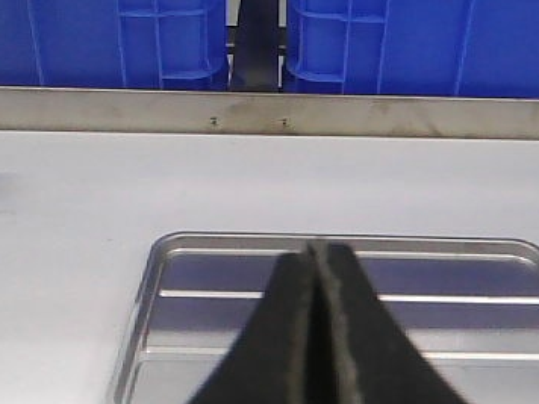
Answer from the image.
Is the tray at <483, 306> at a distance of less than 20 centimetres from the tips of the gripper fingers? no
